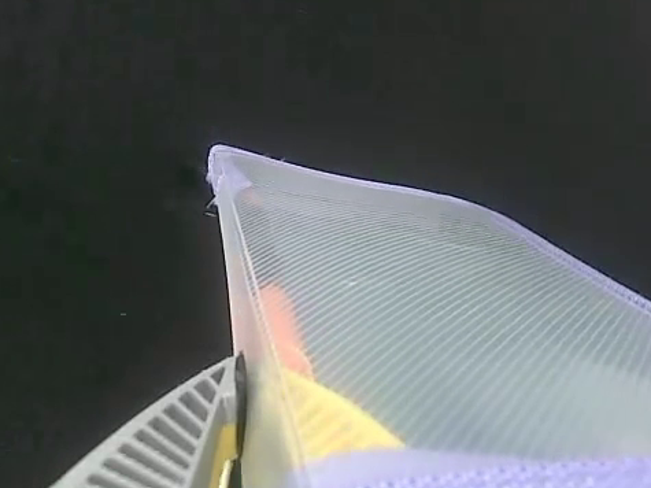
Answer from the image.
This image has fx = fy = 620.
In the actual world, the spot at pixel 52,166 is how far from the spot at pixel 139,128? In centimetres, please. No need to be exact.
4 cm
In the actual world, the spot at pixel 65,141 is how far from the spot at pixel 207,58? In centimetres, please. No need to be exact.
8 cm
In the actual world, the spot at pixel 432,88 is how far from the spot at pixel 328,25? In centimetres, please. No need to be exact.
6 cm
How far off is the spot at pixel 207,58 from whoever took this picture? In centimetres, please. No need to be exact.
31 cm
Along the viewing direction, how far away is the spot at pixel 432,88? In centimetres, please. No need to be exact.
33 cm
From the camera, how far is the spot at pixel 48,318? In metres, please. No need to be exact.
0.27 m
